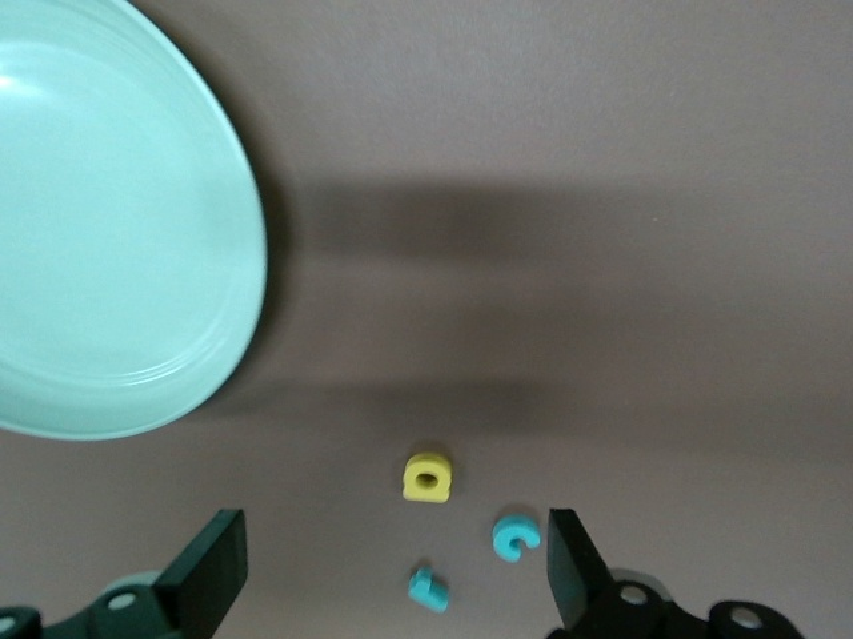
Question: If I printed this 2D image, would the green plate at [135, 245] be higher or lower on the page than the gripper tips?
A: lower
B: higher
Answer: B: higher

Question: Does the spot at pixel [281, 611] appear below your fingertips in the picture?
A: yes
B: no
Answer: A: yes

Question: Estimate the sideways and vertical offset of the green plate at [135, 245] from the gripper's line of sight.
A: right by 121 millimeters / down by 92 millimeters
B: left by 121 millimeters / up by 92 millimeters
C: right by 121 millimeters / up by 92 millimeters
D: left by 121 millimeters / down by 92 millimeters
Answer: B: left by 121 millimeters / up by 92 millimeters

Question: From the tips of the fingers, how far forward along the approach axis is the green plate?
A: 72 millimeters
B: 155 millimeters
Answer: A: 72 millimeters

